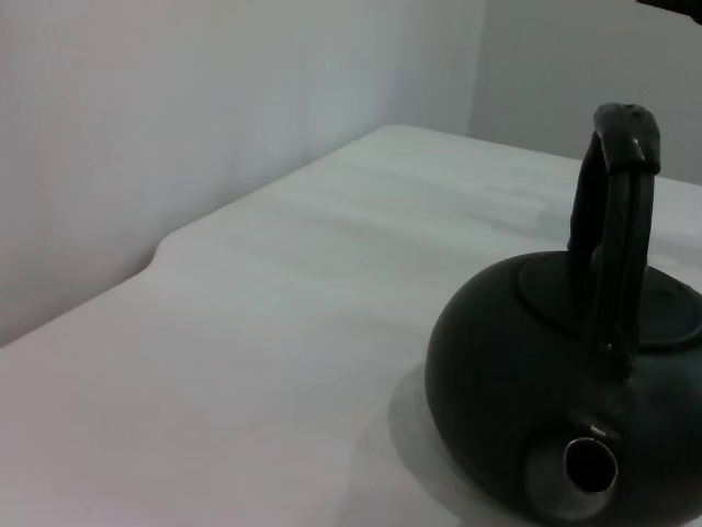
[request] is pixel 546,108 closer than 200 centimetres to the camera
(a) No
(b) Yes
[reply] (b) Yes
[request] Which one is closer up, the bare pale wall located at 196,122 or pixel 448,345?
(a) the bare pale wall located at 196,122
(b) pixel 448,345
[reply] (b) pixel 448,345
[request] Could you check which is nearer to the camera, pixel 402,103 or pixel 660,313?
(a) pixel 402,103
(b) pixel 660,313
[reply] (b) pixel 660,313
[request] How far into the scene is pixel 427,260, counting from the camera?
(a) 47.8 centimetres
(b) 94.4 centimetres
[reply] (a) 47.8 centimetres
